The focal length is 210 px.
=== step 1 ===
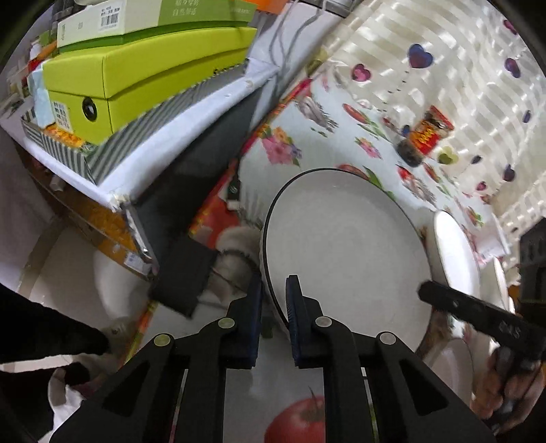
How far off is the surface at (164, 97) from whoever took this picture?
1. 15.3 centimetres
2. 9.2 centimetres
1

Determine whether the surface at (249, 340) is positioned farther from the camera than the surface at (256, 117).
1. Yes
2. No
2

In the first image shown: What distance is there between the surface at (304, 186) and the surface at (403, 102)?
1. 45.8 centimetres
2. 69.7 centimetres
1

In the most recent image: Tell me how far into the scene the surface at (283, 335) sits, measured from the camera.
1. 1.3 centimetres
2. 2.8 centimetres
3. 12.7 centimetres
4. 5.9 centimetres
3

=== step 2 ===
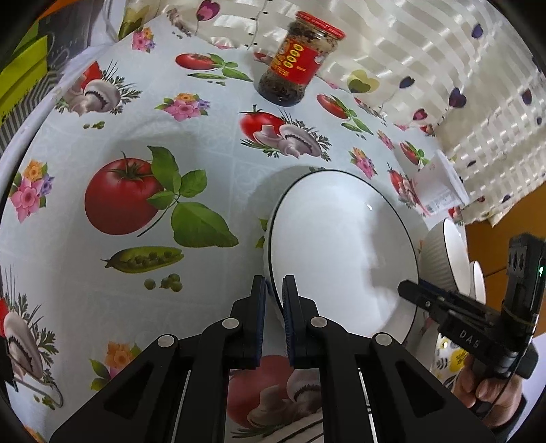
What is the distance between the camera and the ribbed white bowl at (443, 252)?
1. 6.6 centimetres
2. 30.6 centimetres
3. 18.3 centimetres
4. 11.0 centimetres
3

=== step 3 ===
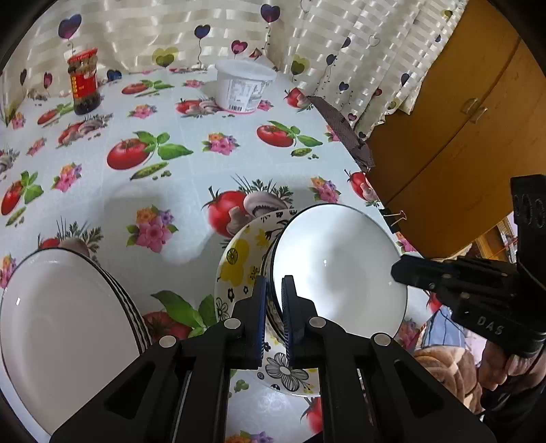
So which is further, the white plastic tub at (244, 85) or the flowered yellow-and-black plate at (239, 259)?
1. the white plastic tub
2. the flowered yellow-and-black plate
1

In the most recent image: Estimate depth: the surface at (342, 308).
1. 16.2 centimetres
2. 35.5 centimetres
1

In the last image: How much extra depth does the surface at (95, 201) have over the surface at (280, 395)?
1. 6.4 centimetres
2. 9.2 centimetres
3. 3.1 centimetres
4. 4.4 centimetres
3

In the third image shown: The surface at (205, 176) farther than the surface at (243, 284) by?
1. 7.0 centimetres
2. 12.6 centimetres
1

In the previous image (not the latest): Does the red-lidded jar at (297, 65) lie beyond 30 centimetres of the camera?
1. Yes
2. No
2

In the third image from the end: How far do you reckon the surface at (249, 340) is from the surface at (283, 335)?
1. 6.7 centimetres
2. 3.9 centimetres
1

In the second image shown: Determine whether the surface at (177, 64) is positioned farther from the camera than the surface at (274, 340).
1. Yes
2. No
1

